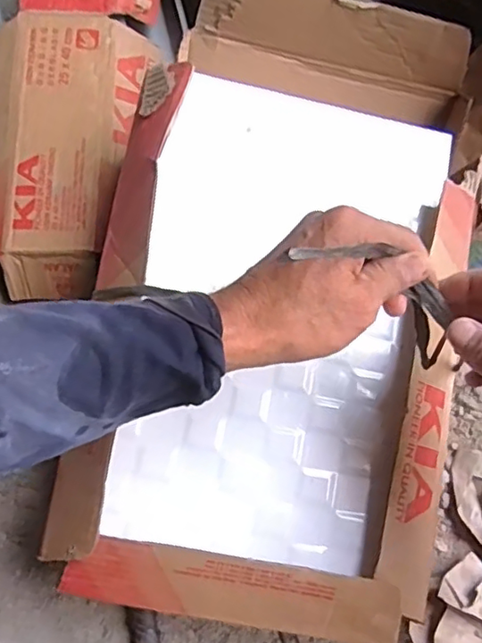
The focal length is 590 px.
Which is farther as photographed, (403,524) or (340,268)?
(403,524)

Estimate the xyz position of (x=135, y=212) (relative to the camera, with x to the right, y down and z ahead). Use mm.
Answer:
(-78, -79, 452)

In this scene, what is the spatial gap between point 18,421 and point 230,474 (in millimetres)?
214

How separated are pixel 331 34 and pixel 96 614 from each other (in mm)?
563

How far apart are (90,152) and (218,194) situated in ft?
0.58

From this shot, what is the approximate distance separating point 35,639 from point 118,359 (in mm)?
375

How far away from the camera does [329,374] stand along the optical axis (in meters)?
0.47

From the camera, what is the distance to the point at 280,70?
22.94 inches

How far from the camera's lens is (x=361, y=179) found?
1.758 feet

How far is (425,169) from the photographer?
1.767 ft

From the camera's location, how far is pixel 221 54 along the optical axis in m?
0.58

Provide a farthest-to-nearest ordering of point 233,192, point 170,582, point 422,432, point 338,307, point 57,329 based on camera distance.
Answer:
point 233,192 → point 422,432 → point 170,582 → point 338,307 → point 57,329

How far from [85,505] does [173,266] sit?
0.593 ft

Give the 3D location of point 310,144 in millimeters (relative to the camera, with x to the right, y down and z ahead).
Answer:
(63, -156, 535)

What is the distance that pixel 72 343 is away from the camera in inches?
10.35

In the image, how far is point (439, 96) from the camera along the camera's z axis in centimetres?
57.4

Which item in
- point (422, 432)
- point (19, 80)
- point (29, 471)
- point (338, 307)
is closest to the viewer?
point (338, 307)

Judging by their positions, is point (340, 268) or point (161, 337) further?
point (340, 268)

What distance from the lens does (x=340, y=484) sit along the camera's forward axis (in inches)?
17.57

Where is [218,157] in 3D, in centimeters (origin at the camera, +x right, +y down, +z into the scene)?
(-1.8, -13.1, 49.2)

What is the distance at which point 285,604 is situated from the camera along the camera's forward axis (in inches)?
16.06

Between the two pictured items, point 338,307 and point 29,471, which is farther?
point 29,471

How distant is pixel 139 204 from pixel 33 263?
0.553 feet
